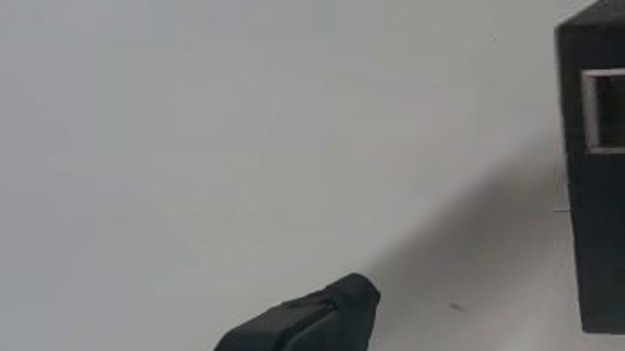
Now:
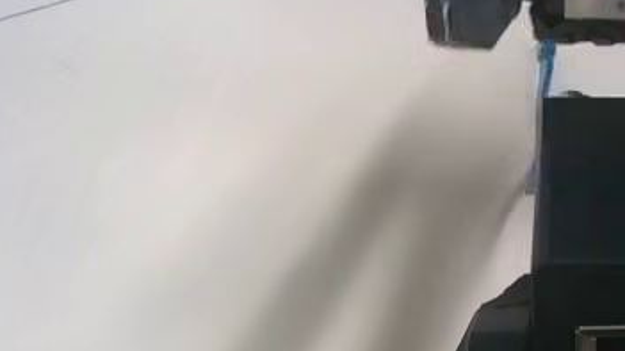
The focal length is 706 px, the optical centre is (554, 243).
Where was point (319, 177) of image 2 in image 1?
[485, 134]
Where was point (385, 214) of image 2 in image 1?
[530, 181]
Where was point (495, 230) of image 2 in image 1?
hidden
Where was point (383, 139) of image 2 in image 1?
[545, 121]
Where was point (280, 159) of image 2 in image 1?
[458, 109]
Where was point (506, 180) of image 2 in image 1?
out of view
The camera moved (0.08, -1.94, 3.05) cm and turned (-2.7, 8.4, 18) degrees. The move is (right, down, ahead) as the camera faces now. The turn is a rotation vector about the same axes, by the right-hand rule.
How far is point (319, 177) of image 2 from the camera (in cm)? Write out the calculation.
In image 1: (485, 134)
Lens distortion: small
Corrected for the turn = (485, 134) rotated by (2.7, -8.4, -18) degrees = (342, 141)
Parallax in y = 141 - 177 = -36 px
Pixels from centre = 141 - 243 = -102 px
Depth = (focal length * move down - pixels from centre * move ahead) / parallax = (706 * (-1.94) - (-102) * 3.05) / (-36) = (-1369.64 - (-311.1)) / (-36) = -1058.54 / (-36) = 29.4 cm
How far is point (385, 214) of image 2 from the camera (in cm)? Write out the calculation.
In image 1: (530, 181)
Lens distortion: small
Corrected for the turn = (530, 181) rotated by (2.7, -8.4, -18) degrees = (403, 174)
Parallax in y = 174 - 214 = -40 px
Pixels from centre = 174 - 243 = -69 px
Depth = (focal length * move down - pixels from centre * move ahead) / parallax = (706 * (-1.94) - (-69) * 3.05) / (-40) = (-1369.64 - (-210.45)) / (-40) = -1159.19 / (-40) = 29.0 cm
